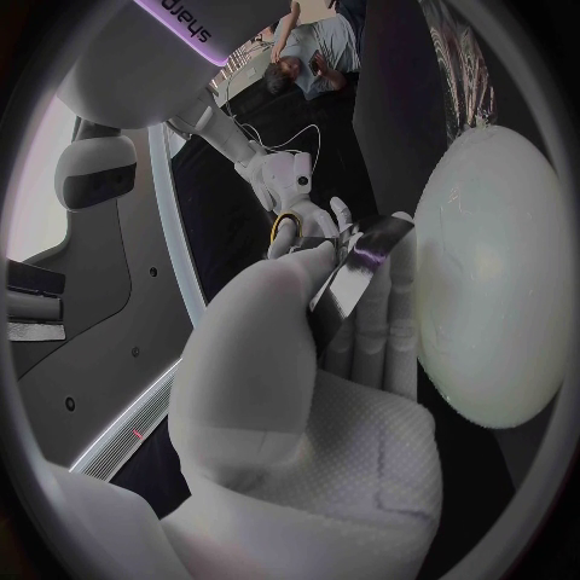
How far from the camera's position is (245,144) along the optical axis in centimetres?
38.7

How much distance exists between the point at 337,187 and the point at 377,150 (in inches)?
27.91

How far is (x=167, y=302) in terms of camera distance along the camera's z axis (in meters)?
1.321

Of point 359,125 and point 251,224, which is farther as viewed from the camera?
point 251,224

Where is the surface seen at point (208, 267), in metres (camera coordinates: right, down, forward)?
(-0.886, -0.193, 1.598)

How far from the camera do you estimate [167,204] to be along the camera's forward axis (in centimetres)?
132.2

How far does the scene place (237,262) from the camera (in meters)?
1.489

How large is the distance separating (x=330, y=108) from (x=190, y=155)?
4.482ft

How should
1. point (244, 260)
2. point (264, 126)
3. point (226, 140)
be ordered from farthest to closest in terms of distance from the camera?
point (244, 260)
point (264, 126)
point (226, 140)

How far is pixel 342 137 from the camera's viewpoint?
939 mm

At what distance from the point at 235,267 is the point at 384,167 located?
1.391 metres

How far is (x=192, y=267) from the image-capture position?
5.181 ft

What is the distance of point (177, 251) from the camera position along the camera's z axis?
1.430m

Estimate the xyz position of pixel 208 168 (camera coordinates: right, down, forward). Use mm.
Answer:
(-796, -926, 1280)

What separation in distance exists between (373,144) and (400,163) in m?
0.145

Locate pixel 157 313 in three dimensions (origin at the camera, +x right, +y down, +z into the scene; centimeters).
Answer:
(-126.5, 17.4, 123.3)

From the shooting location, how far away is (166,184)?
51.14 inches

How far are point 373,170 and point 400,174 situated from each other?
0.564ft

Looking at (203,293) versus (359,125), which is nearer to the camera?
(359,125)

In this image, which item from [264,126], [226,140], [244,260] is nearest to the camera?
[226,140]

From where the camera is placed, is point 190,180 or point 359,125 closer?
point 359,125

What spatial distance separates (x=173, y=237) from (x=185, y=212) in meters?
0.263

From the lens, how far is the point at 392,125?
276 mm
